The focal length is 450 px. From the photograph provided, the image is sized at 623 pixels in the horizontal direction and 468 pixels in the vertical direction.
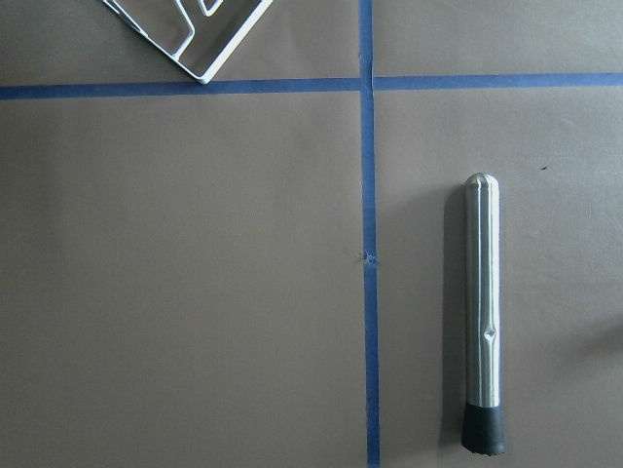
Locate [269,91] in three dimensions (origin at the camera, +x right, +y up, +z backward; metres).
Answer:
(-0.032, 0.110, -0.343)

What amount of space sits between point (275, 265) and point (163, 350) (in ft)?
0.360

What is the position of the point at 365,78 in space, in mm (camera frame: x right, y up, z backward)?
(41, 120, -344)

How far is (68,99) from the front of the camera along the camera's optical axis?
341 millimetres

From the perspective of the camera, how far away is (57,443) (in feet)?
1.162

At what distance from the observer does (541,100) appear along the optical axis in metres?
0.347

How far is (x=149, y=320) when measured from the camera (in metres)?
0.351

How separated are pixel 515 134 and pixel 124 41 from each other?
305mm

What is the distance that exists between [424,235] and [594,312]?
0.149 meters

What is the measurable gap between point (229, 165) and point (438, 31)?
0.618 feet

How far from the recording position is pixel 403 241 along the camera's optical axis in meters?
0.351

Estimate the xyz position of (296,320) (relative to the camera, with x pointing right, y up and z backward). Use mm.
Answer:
(-12, -65, -353)

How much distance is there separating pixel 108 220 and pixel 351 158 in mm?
192

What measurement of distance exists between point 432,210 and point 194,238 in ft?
0.607

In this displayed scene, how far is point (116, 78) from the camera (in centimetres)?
34.0

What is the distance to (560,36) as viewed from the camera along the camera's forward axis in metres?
0.345

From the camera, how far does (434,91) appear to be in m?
0.345

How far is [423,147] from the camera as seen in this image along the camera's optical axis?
348 mm
